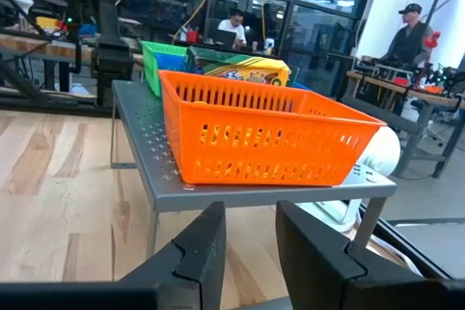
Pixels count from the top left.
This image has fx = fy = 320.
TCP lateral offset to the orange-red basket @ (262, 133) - 12 mm right
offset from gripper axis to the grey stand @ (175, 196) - 43 mm left, then 30 mm down
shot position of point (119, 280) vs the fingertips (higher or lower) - lower
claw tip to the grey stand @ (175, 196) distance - 95 mm
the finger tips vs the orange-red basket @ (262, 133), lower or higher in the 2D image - lower
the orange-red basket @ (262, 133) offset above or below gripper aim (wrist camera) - 2 mm up
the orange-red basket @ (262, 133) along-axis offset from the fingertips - 106 mm
